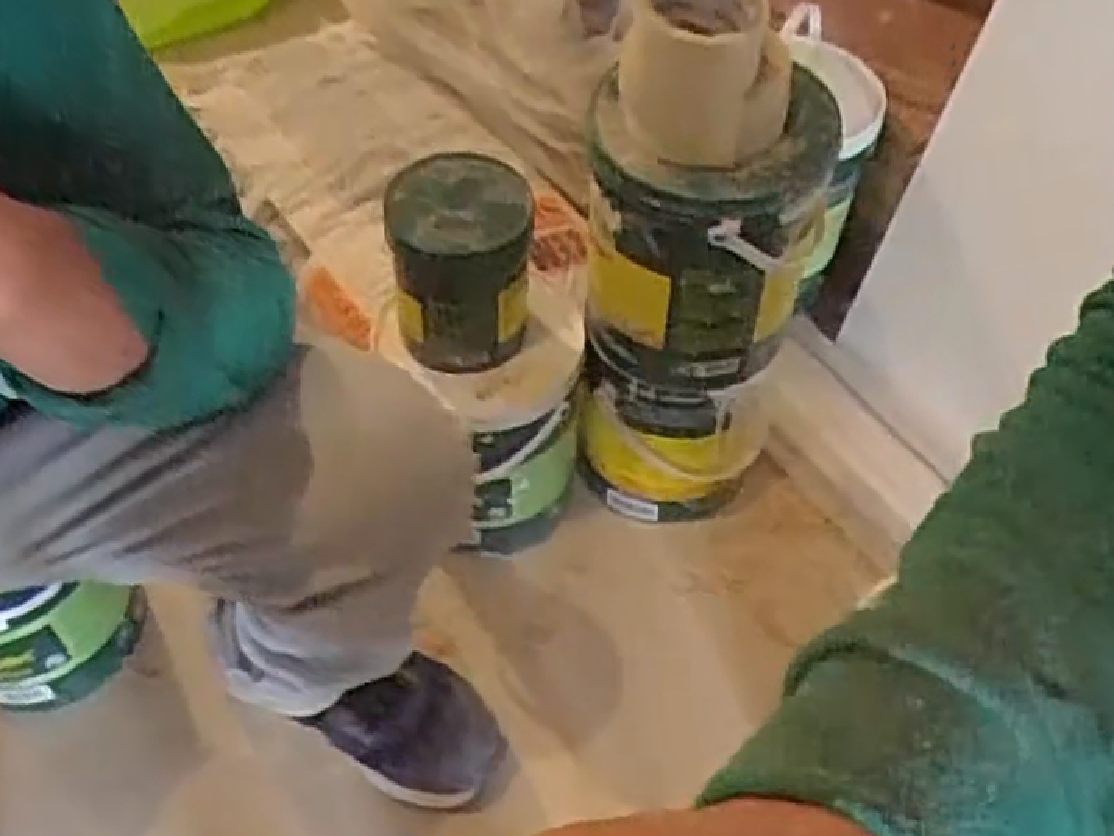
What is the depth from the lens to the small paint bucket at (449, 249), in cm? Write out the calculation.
Edges: (459, 151), (459, 374)
Physical size across the view ≈ 17.4 cm
Apparent size = 374 - 151 = 223 px
Focal length ≈ 1170 px
Distance = focal length · physical size / apparent size = 1170 · 17.4 / 223 = 91.3 cm
